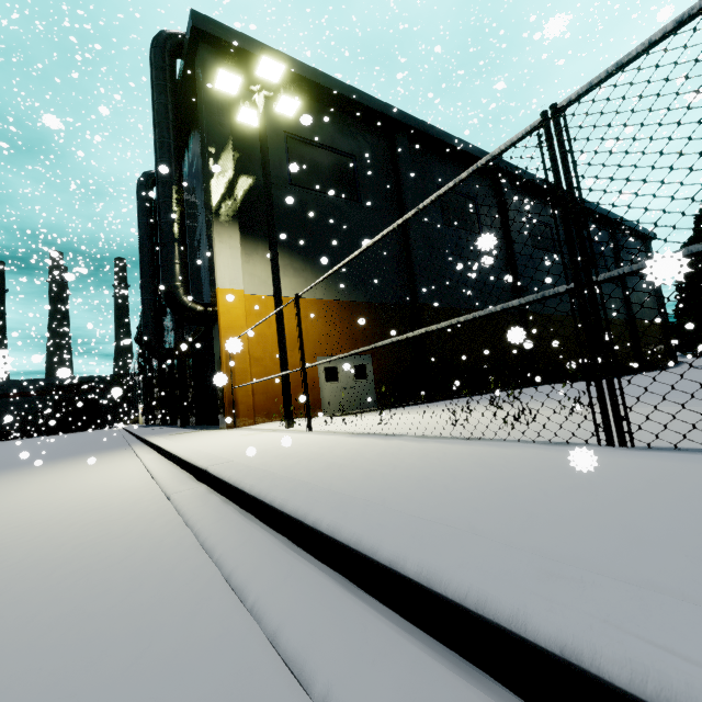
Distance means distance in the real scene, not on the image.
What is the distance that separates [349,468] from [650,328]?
4866cm

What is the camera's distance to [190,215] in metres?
18.6

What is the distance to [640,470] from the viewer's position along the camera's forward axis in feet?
7.14

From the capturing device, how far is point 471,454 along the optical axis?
10.3 ft

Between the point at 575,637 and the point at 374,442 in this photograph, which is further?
the point at 374,442

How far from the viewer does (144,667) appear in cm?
132

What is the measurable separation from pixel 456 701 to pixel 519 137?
413cm

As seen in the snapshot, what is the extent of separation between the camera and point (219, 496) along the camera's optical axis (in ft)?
11.5

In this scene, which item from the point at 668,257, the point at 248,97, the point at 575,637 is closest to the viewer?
the point at 575,637

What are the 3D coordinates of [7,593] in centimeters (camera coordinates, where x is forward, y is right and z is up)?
(205, -201, -142)

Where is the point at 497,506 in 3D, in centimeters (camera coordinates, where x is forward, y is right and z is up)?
(183, 77, -81)

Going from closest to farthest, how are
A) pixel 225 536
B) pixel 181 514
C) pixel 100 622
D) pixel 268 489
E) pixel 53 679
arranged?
pixel 53 679 < pixel 100 622 < pixel 225 536 < pixel 268 489 < pixel 181 514

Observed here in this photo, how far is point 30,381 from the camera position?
225 ft

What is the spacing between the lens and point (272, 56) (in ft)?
30.5

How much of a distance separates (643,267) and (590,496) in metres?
1.87

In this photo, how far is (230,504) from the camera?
10.4 ft

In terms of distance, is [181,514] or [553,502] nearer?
[553,502]

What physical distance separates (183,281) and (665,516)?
1437 cm

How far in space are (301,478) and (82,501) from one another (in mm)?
3265

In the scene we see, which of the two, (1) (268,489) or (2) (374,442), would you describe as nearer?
(1) (268,489)

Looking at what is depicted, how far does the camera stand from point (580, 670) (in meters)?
0.82

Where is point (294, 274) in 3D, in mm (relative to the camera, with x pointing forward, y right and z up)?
(14898, -2398, 3236)

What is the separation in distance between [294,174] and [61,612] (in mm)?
16944
